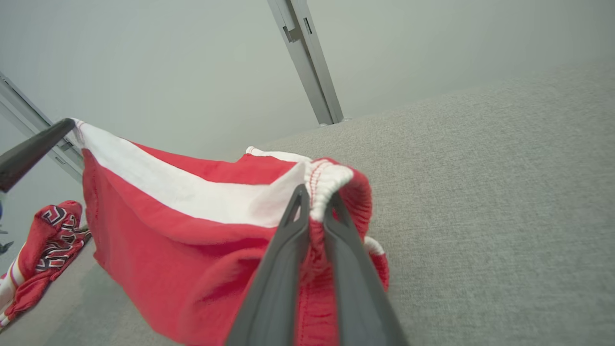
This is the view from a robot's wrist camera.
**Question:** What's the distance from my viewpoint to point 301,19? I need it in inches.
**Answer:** About 20.9 in.

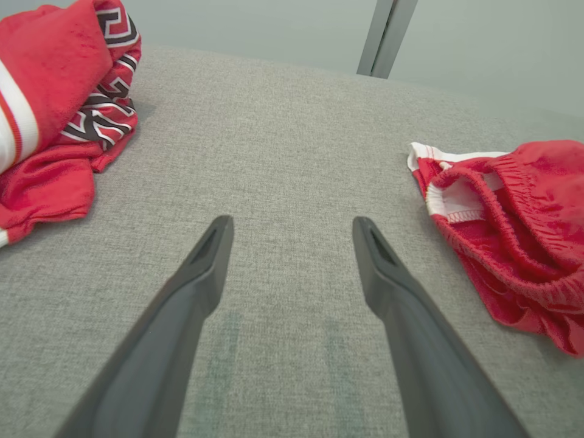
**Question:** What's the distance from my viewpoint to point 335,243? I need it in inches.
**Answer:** About 6.8 in.

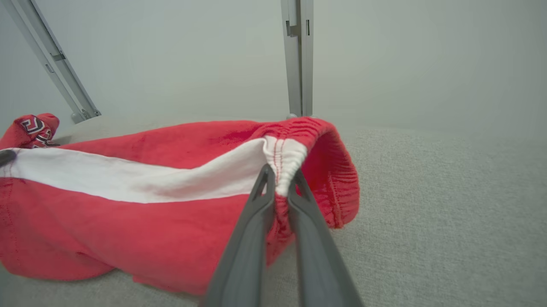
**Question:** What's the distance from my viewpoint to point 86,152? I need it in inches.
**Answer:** About 7.2 in.

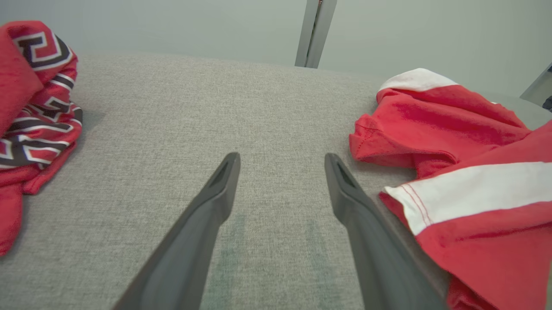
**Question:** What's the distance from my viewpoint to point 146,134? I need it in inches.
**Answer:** About 6.8 in.

